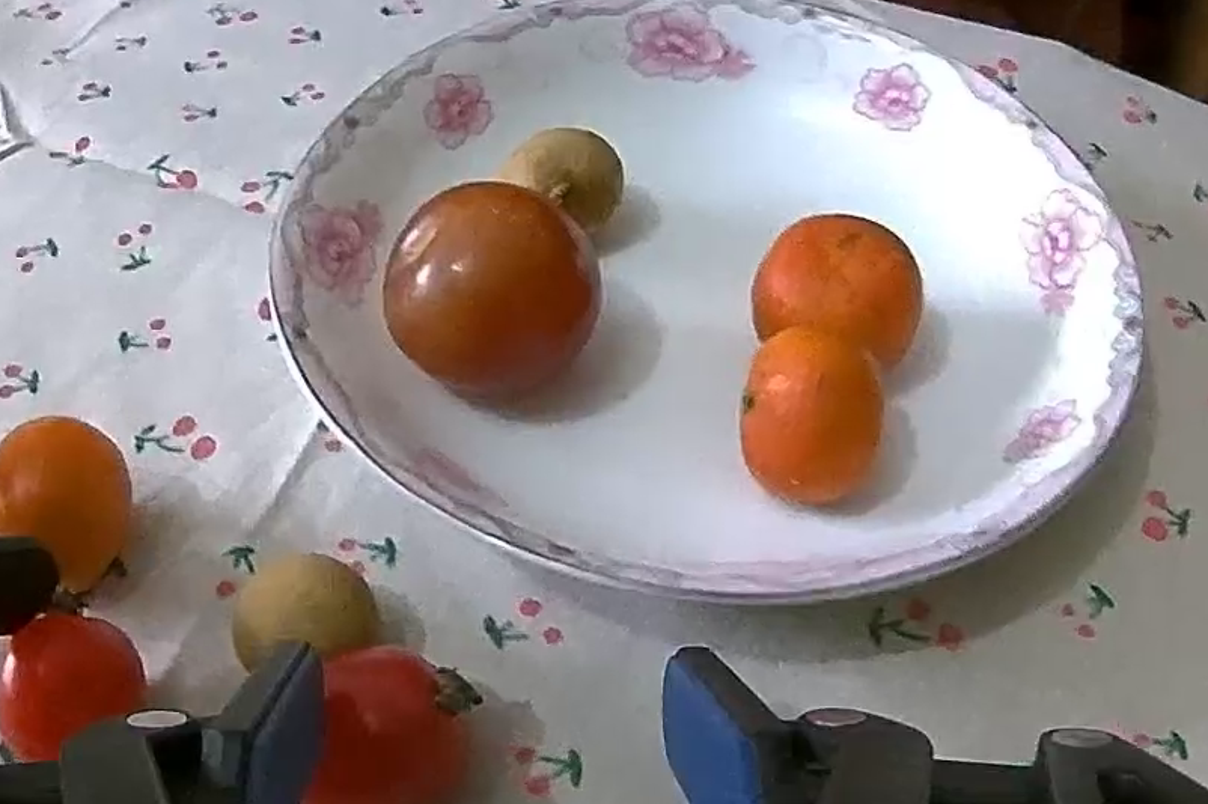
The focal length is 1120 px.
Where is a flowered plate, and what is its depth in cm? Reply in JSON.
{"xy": [1082, 425], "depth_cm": 18.5}
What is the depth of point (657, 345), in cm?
23.8
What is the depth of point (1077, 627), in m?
0.192
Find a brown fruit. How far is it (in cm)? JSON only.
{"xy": [306, 613], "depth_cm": 18.3}
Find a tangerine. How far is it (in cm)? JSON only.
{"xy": [53, 488], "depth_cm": 19.7}
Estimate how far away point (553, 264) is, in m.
0.206
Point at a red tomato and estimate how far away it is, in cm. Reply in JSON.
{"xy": [381, 741], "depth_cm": 16.1}
